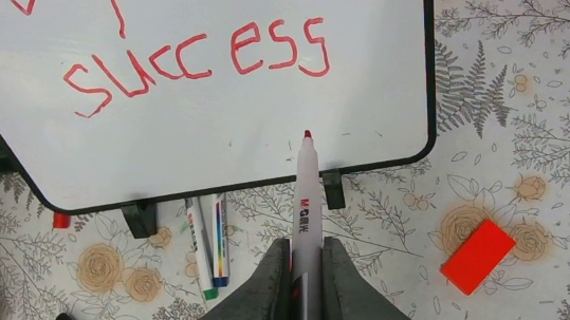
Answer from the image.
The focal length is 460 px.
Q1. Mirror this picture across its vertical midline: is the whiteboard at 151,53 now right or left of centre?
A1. right

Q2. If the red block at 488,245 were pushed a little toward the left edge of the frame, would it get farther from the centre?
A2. no

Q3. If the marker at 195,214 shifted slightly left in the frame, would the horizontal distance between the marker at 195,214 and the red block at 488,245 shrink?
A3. no

